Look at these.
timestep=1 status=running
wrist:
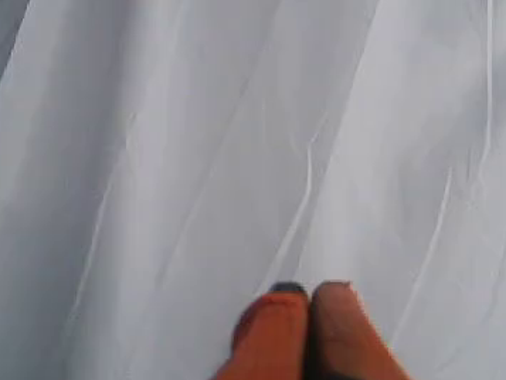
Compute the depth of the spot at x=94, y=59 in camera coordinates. 66.3 cm
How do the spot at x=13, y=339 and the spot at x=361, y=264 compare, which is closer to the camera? The spot at x=361, y=264
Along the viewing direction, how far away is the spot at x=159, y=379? 67.7 cm
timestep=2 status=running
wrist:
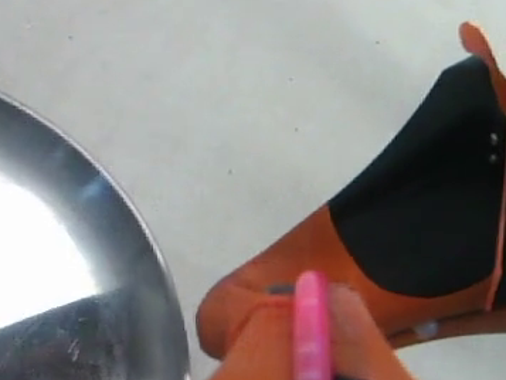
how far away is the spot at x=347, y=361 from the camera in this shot 9.0 cm
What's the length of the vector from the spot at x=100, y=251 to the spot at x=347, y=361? 22.9 cm
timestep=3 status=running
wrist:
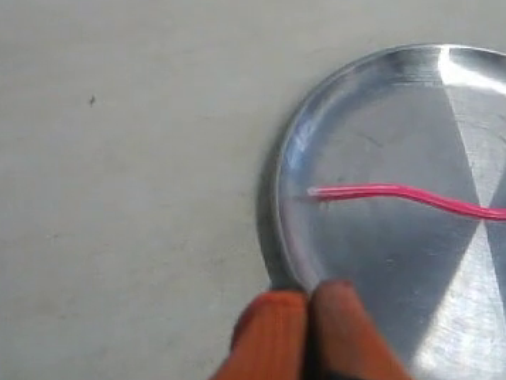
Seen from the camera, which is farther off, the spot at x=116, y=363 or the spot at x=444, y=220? The spot at x=444, y=220
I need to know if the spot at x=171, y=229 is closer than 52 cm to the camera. Yep
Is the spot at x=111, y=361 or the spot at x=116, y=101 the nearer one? The spot at x=111, y=361
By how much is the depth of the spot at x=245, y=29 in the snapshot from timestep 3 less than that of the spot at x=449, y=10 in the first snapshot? 19.0 cm
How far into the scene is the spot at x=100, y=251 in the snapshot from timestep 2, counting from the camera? 30.6 cm
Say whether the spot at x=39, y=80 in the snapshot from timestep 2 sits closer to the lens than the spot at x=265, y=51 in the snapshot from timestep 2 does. Yep
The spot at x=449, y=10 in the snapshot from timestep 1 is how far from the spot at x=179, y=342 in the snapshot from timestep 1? 41.4 cm
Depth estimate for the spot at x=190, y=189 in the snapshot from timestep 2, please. 33.8 cm
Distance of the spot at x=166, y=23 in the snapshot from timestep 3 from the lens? 48.6 cm
